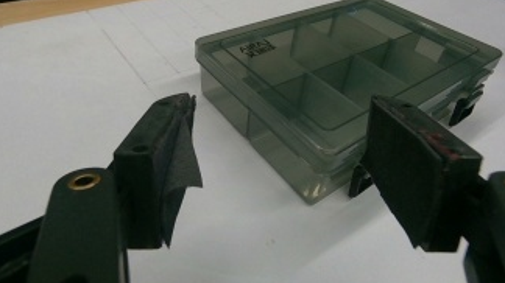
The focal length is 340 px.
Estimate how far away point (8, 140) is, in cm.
21.6
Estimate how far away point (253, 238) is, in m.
0.18
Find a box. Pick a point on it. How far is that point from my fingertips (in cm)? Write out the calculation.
Where the fingertips would meet: at (275, 127), depth ≈ 11.4 cm
Box: at (351, 64), depth ≈ 25.5 cm
Forward = object depth - fingertip depth = 25.5 - 11.4 = 14.1 cm
Right of the fingertips ≈ 6.9 cm
Down from the fingertips ≈ -3.8 cm
Distance = sqrt(forward^2 + right^2 + down^2) = sqrt(14.1^2 + 6.9^2 + (-3.8)^2) = 16.2 cm
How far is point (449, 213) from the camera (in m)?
0.07
